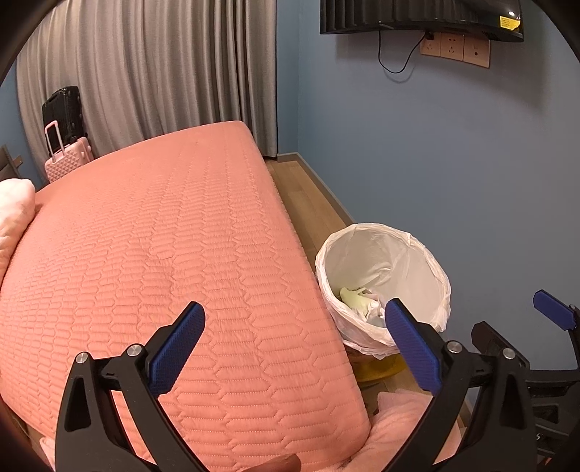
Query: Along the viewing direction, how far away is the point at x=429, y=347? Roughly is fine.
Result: Roughly 6 centimetres.
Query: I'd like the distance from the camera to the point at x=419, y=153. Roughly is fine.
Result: Approximately 61 centimetres.
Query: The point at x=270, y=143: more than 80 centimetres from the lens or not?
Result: Yes.
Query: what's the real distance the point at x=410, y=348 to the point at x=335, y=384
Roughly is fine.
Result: approx 22 centimetres
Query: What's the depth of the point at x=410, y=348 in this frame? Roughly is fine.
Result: The depth is 8 centimetres.
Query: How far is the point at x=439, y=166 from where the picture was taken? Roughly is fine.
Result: Close to 55 centimetres.
